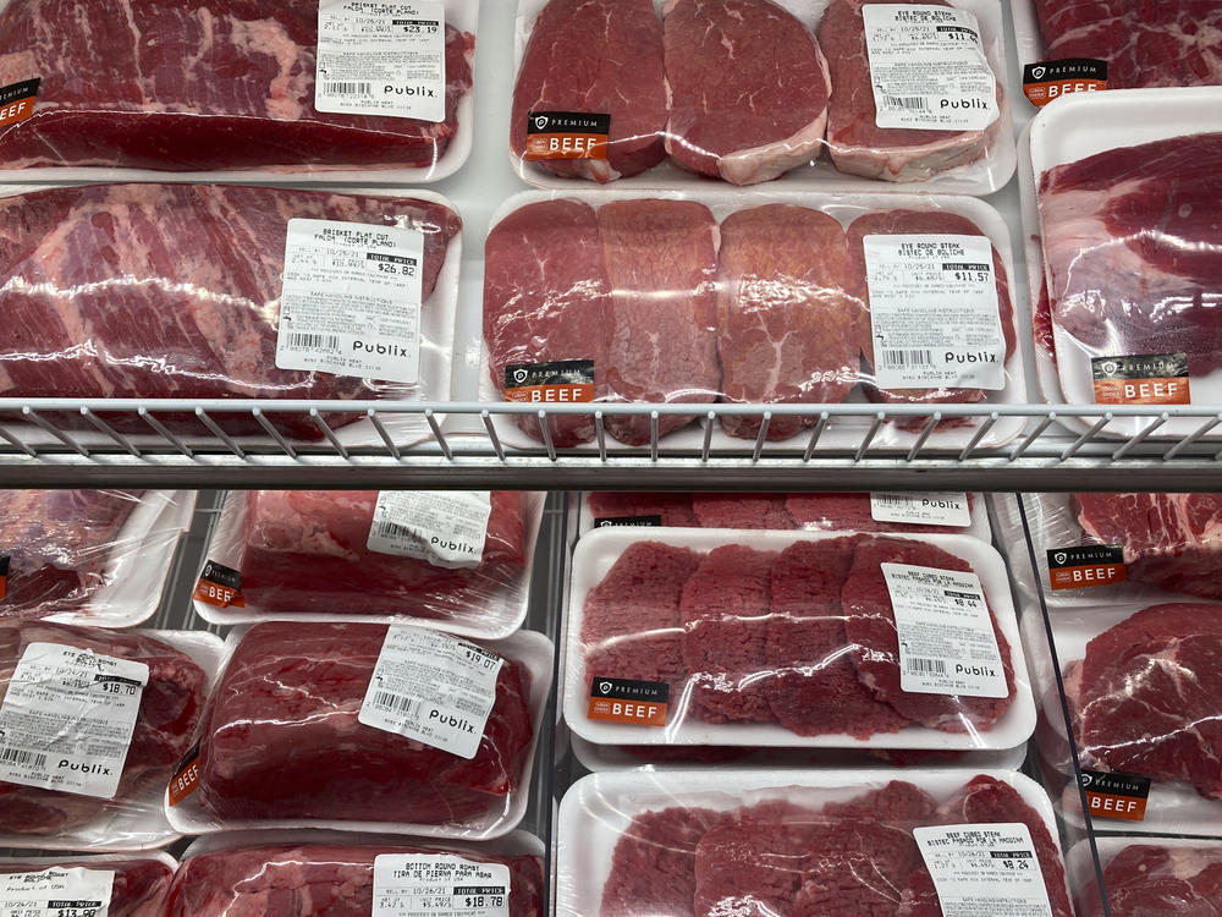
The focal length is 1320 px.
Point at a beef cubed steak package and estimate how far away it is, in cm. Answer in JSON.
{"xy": [792, 641], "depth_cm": 78.0}
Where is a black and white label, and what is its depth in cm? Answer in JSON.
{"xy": [352, 300], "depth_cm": 67.1}
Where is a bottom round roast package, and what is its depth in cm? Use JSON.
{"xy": [373, 556], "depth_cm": 82.9}
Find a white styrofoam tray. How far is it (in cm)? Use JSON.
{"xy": [775, 734], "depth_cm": 77.0}
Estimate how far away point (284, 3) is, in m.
0.76
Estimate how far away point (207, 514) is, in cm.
91.6
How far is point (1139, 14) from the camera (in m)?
0.78
